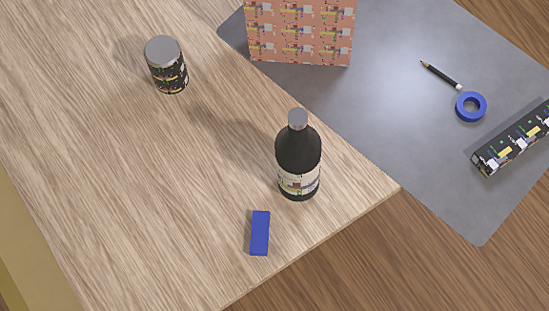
(1) how much behind the bottle located at (297,157) is point (254,56)
Answer in a sentence.
Solution: The range offset of point (254,56) beyond the bottle located at (297,157) is 0.9 ft.
(2) Distance, the bottle located at (297,157) to the block located at (259,233)? Answer in a sentence.
Solution: Taking depth into account, the bottle located at (297,157) and the block located at (259,233) are 0.7 ft apart.
(3) What's the depth to the block located at (259,233)? Answer in a sentence.
Solution: In camera coordinates, the block located at (259,233) has a depth of 4.5 ft.
(4) how far between the pencil located at (442,75) and point (258,234)
Answer in a sentence.
Solution: Taking depth into account, the pencil located at (442,75) and point (258,234) are 1.5 ft apart.
(5) Which has more distance from the camera: point (343,27) or point (365,248)? Answer in a sentence.
Solution: Of point (365,248) and point (343,27), the one farther from the camera is point (365,248).
